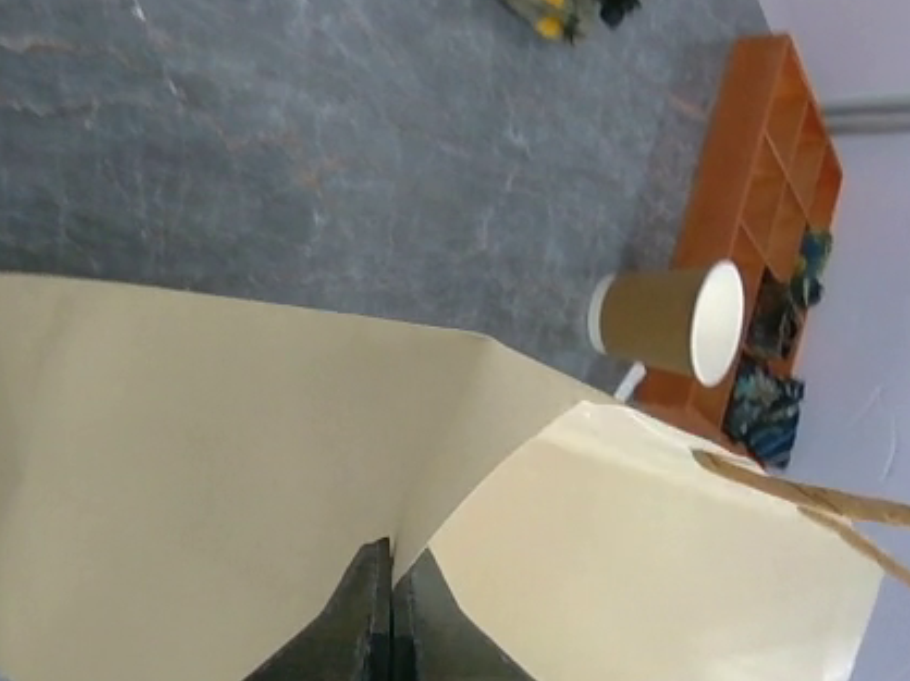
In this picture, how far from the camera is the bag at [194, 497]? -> about 18.6 cm
